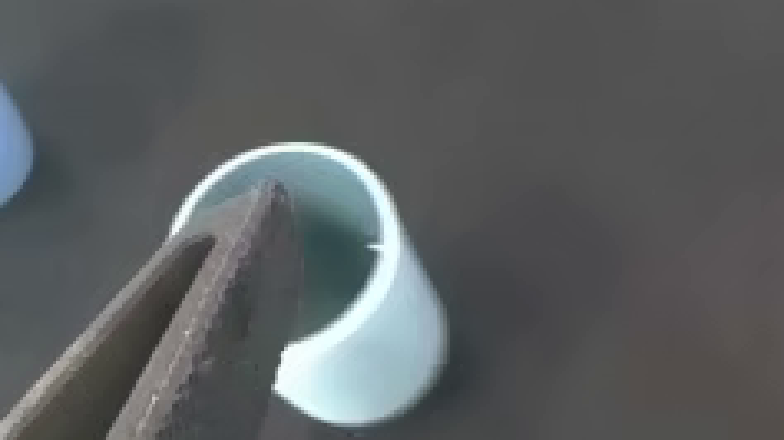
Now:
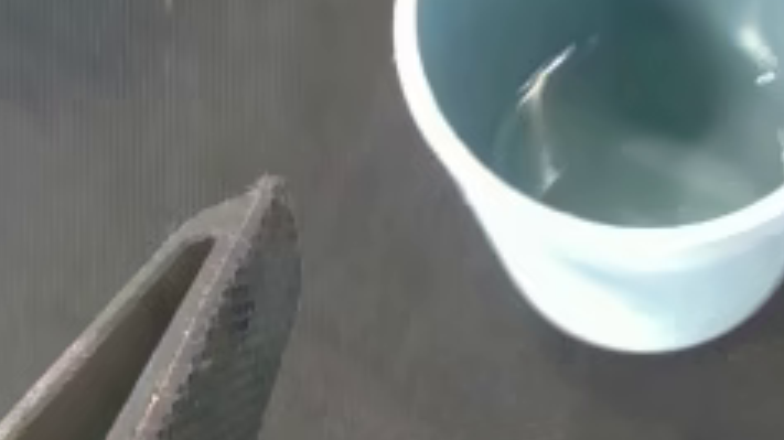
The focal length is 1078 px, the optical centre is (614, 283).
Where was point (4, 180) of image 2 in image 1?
out of view
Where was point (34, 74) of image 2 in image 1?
out of view
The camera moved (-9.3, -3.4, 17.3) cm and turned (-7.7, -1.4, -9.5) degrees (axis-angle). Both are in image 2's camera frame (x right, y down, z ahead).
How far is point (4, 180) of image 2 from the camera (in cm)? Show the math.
Match in image 1: out of view, so can't triangulate
Depth by eye ≈ 25.6 cm
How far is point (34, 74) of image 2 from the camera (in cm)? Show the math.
Match in image 1: out of view, so can't triangulate
Depth by eye ≈ 26.2 cm
